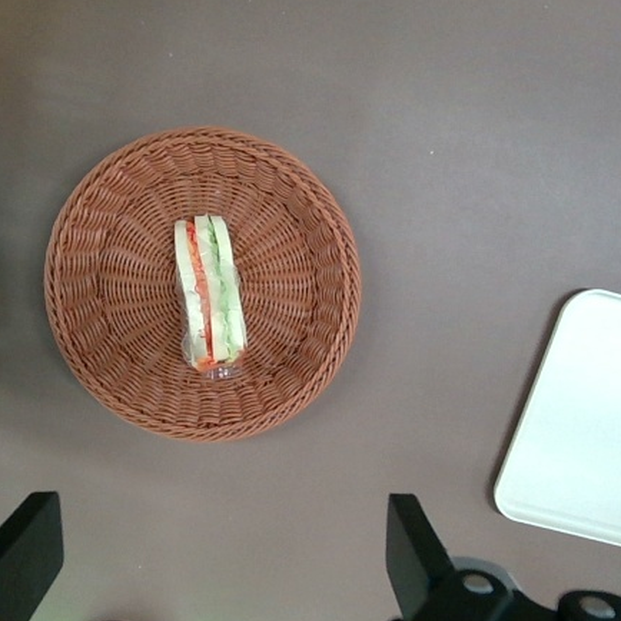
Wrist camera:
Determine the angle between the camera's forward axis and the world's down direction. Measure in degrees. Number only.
11
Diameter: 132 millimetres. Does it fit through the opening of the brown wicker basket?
yes
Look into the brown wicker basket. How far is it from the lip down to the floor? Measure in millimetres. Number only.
46
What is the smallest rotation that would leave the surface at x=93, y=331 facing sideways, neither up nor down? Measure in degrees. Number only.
35
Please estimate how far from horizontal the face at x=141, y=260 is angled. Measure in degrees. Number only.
1
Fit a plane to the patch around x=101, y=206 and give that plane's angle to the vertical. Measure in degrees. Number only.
31
